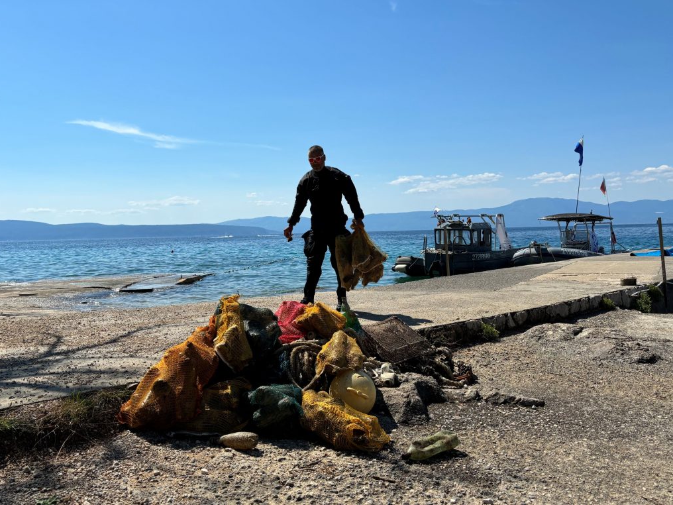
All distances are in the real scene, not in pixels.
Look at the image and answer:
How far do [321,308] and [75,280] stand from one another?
21.7m

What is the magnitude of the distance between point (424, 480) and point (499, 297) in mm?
5956

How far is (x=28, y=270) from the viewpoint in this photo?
3376 cm

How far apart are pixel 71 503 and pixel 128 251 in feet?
241

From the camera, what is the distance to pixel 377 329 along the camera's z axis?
5.27m

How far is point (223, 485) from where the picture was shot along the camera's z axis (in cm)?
288

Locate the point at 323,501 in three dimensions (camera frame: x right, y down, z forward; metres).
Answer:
(-0.07, 1.29, 2.78)

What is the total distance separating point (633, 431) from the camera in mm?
4055

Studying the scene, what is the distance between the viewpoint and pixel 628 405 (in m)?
4.70

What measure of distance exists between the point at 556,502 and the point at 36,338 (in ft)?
17.5

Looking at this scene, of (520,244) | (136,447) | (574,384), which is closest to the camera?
(136,447)

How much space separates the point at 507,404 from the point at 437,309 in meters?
2.90

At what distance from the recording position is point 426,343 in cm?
538

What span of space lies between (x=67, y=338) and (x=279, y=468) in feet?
12.3

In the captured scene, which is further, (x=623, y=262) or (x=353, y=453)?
(x=623, y=262)

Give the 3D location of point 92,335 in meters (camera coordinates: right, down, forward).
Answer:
(-2.76, 0.93, 6.04)

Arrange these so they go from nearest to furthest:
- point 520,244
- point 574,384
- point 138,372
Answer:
1. point 138,372
2. point 574,384
3. point 520,244

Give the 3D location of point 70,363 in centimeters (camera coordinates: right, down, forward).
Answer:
(-227, 95, 455)

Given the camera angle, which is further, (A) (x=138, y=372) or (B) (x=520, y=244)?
(B) (x=520, y=244)

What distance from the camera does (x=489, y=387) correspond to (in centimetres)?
497

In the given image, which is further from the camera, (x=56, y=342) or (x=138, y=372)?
(x=56, y=342)

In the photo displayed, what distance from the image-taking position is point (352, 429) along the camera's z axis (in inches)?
132

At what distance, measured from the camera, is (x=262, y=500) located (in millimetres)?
2763
